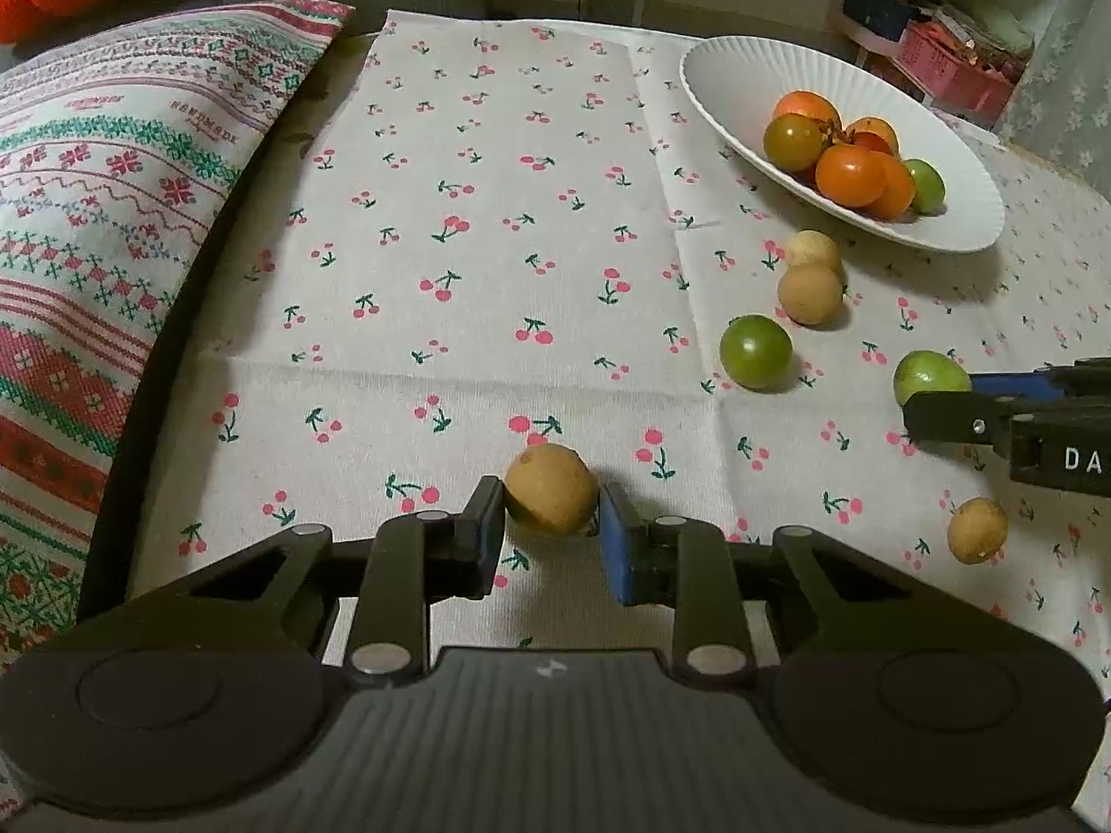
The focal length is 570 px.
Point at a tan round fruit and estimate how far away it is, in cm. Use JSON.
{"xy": [550, 487], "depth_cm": 14.2}
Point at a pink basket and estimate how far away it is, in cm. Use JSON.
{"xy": [950, 69], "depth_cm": 83.7}
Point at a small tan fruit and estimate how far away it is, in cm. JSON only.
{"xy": [976, 529], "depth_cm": 15.8}
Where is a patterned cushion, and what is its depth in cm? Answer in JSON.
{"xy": [71, 207], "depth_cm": 15.0}
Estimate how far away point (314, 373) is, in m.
0.194
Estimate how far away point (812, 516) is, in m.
0.179
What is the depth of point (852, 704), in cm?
4.8
